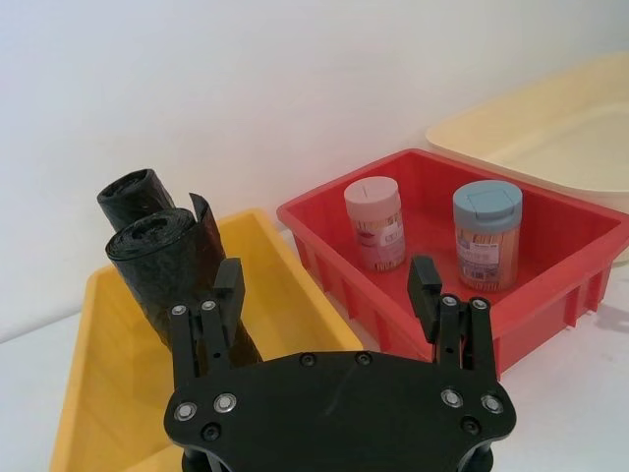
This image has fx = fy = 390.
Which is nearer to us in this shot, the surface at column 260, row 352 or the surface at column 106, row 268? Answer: The surface at column 260, row 352
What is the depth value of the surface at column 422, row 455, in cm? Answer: 9.0cm
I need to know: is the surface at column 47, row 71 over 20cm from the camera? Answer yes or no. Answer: Yes
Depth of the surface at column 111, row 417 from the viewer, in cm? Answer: 28.1cm
